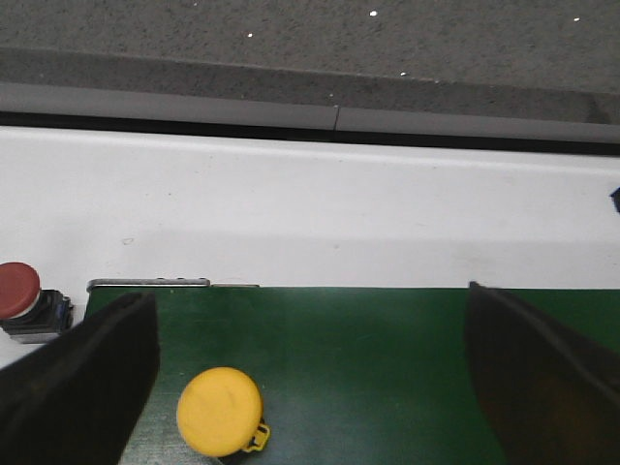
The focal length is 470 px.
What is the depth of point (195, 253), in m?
0.40
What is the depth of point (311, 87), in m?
0.41
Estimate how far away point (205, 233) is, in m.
0.41
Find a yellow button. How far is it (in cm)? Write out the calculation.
Pixel: (220, 402)
Edge pixels: (177, 419), (262, 404)
Span in pixels = sqrt((262 - 177)**2 + (419 - 404)**2) = 86 px
Real span ~ 4.5 cm
Depth = focal length * real span / span in pixels = 470 * 4.5 / 86 = 24.6 cm
